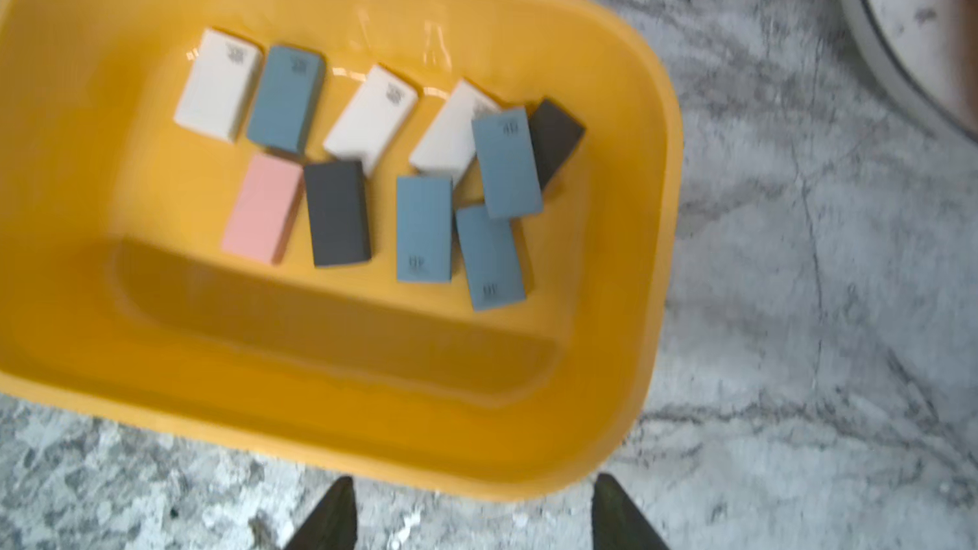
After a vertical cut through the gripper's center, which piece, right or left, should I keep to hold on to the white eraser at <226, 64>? left
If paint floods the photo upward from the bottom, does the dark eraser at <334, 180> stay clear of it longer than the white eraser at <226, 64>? no
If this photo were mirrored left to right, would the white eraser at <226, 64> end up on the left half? no
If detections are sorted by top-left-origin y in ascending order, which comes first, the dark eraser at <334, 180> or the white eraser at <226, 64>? the white eraser
